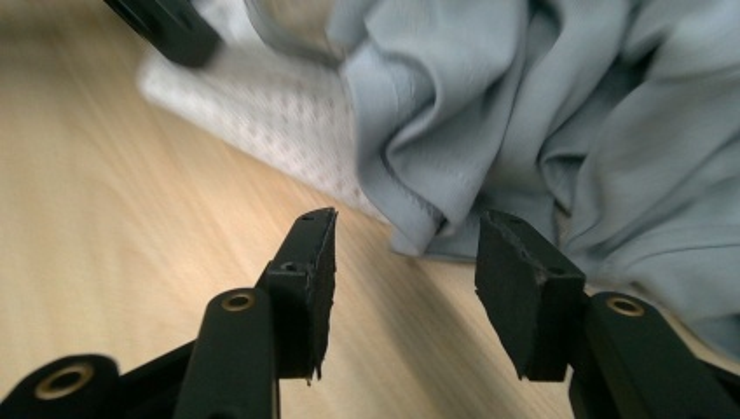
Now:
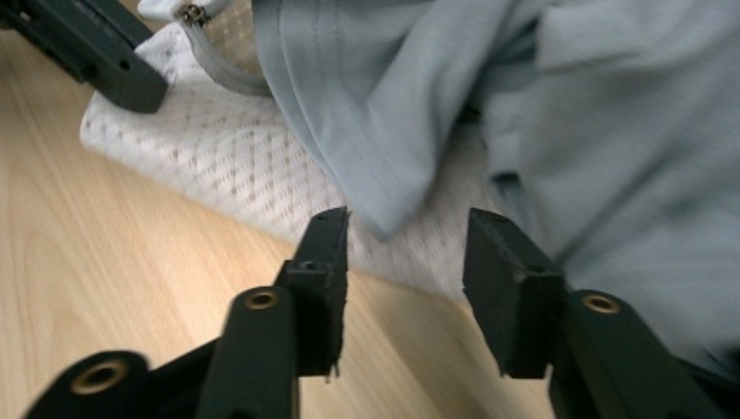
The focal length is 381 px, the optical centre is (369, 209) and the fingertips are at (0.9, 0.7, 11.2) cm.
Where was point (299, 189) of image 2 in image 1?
[344, 151]
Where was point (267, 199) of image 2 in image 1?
[313, 158]
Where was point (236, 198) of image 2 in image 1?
[284, 154]
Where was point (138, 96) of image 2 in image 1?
[193, 53]
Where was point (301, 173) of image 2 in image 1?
[344, 136]
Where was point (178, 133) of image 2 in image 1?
[231, 91]
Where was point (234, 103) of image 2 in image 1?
[279, 64]
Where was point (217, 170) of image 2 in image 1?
[265, 128]
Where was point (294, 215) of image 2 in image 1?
[339, 175]
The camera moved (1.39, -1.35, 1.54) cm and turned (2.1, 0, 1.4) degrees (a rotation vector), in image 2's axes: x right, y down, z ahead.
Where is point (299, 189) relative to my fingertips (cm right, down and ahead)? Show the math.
Same point in image 1: (344, 151)
Lens distortion: small
Corrected for the turn = (344, 151) rotated by (-2.1, 0, -1.4) degrees = (343, 166)
Shift in x = 343 - 299 = 44 px
Pixels from centre = 343 - 369 = -26 px
Depth = (focal length * move right - pixels from centre * move ahead) / shift = (381 * 1.39 - (-26) * 1.54) / 44 = (529.59 - (-40.04)) / 44 = 569.63 / 44 = 12.9 cm
Right of the camera = (x - centre x) * depth / focal length = (299 - 369) * 12.9 / 381 = -2.4 cm
Down from the camera = (y - centre y) * depth / focal length = (189 - 209) * 12.9 / 381 = -0.7 cm
Offset = (right, down, depth) - fingertips = (-2.4, -0.7, 12.9) - (0.9, 0.7, 11.2) = (-3.3, -1.4, 1.7) cm
If I closed now, would that point be between the fingertips? no
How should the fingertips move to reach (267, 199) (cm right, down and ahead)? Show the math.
Same point in image 1: (313, 158)
Lens distortion: small
Corrected for the turn = (313, 158) rotated by (-2.1, 0, -1.4) degrees = (312, 174)
Shift in x = 312 - 267 = 45 px
Pixels from centre = 312 - 369 = -57 px
Depth = (focal length * move right - pixels from centre * move ahead) / shift = (381 * 1.39 - (-57) * 1.54) / 45 = (529.59 - (-87.78)) / 45 = 617.37 / 45 = 13.7 cm
Right of the camera = (x - centre x) * depth / focal length = (267 - 369) * 13.7 / 381 = -3.7 cm
Down from the camera = (y - centre y) * depth / focal length = (199 - 209) * 13.7 / 381 = -0.4 cm
Offset = (right, down, depth) - fingertips = (-3.7, -0.4, 13.7) - (0.9, 0.7, 11.2) = (-4.6, -1.1, 2.5) cm
If I closed now, would that point be between the fingertips? no
